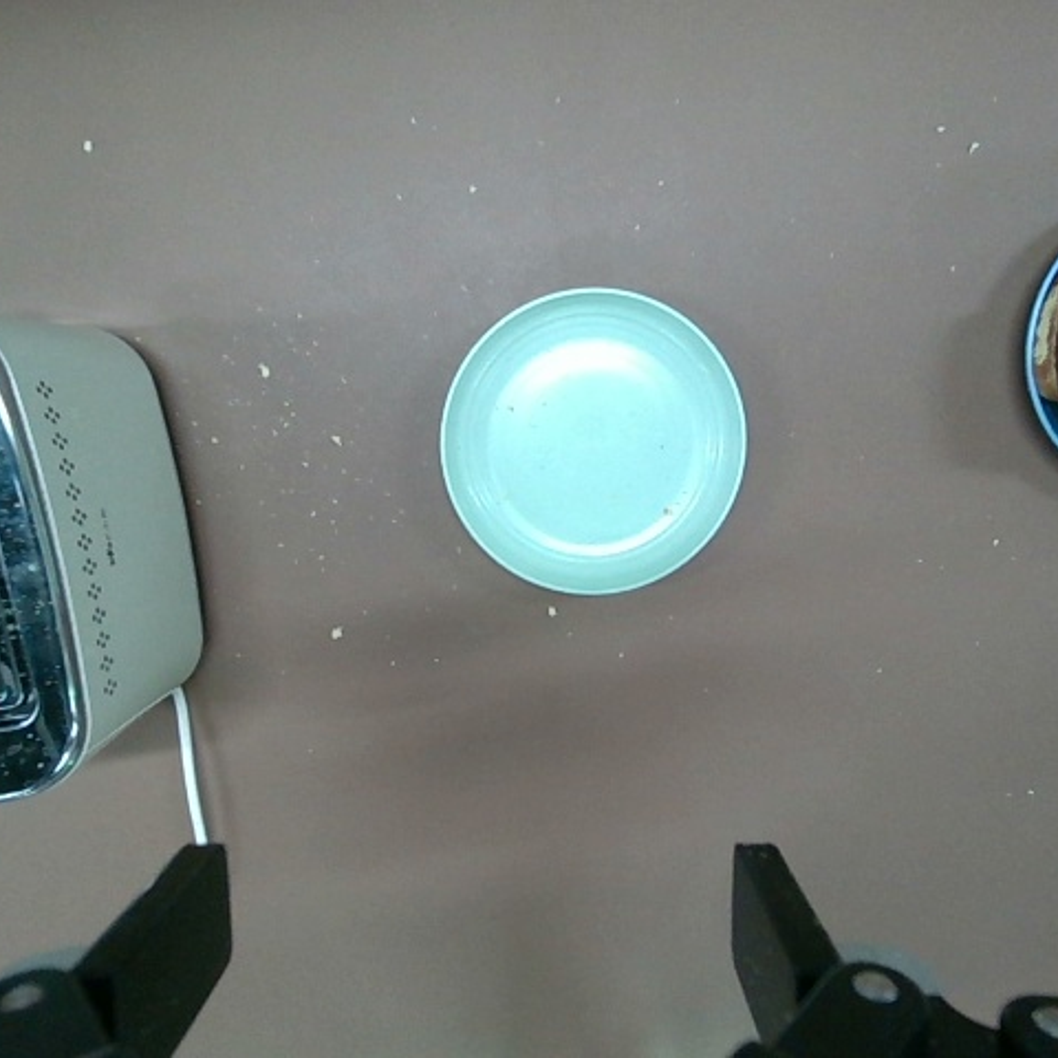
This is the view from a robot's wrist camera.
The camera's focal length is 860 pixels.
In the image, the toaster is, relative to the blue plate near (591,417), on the left.
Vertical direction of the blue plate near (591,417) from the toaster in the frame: up
